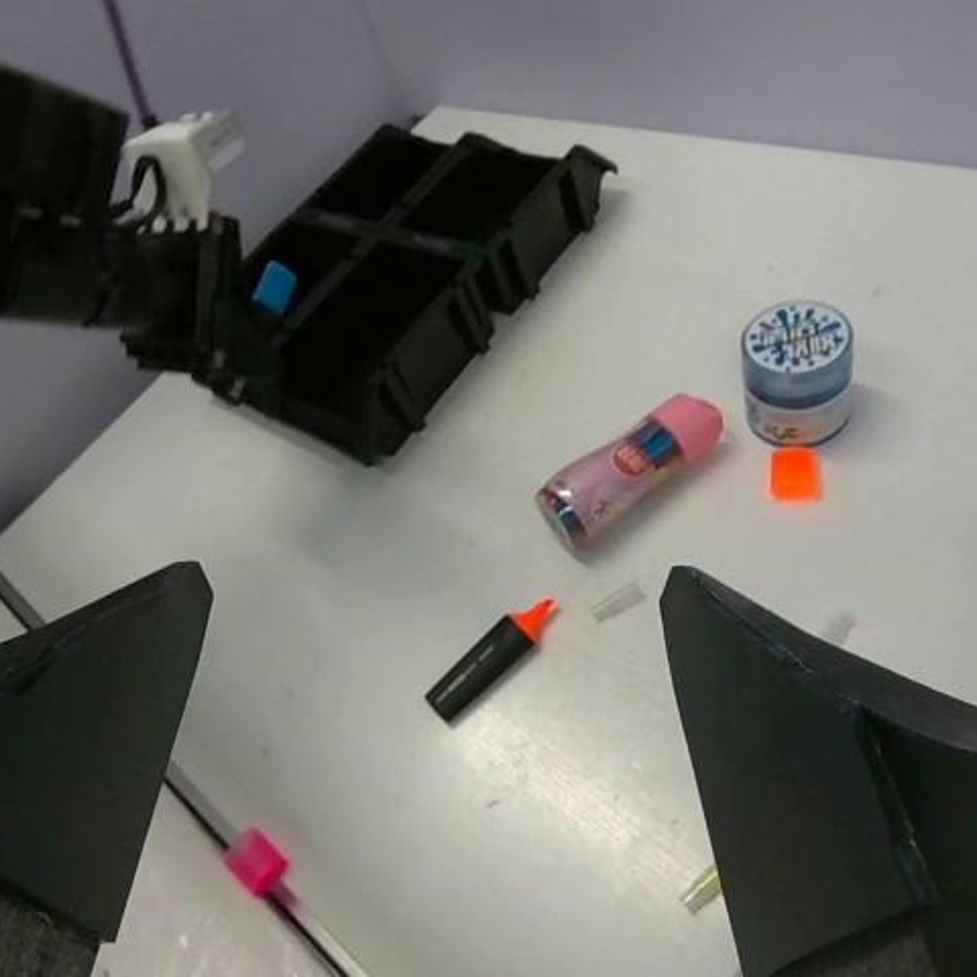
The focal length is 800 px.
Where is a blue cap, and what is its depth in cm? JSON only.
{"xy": [273, 294], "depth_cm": 55.9}
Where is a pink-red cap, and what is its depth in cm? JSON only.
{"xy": [695, 418], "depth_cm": 51.2}
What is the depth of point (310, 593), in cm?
58.3
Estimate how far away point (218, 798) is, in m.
0.51
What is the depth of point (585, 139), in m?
0.80
